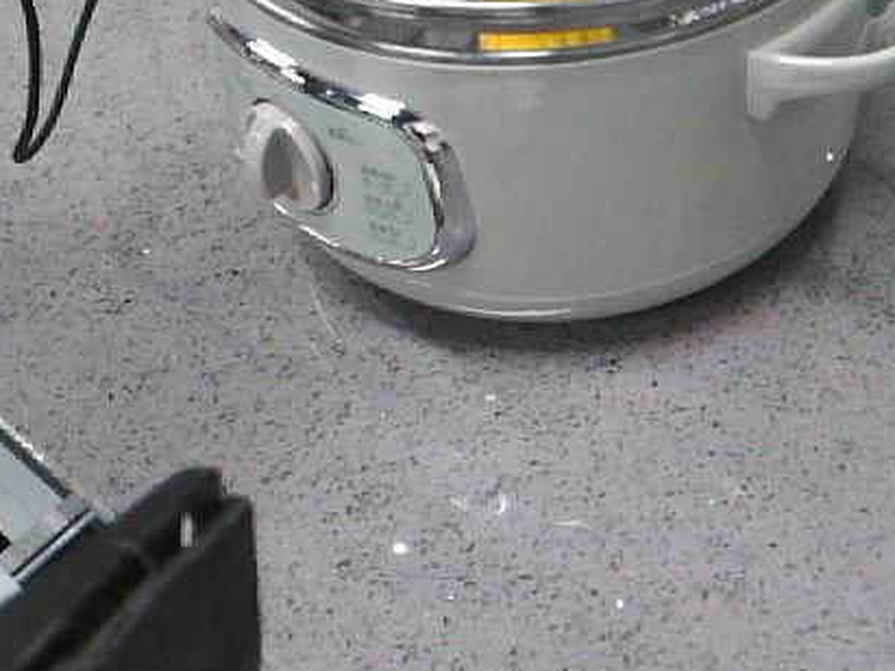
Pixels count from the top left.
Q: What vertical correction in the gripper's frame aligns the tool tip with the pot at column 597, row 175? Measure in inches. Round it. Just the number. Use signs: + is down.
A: 1
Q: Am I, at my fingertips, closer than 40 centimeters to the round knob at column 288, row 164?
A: yep
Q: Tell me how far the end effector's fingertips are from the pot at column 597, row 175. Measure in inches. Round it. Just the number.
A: 9
